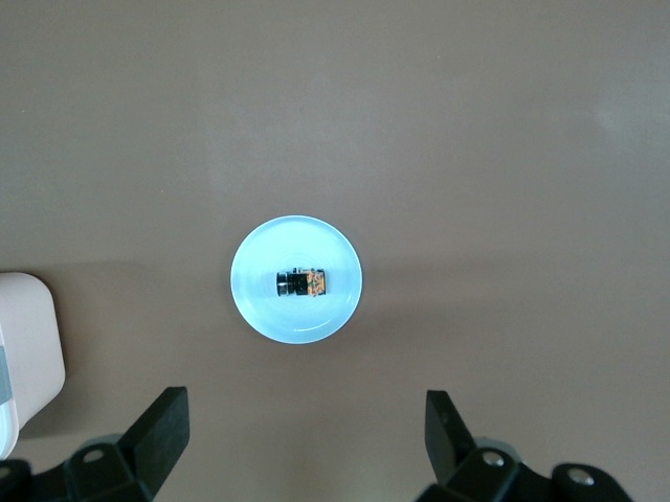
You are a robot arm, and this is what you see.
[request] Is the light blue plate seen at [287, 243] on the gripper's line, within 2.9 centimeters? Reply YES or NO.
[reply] NO
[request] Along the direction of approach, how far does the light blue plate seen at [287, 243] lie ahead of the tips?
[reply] approx. 42.0 centimeters
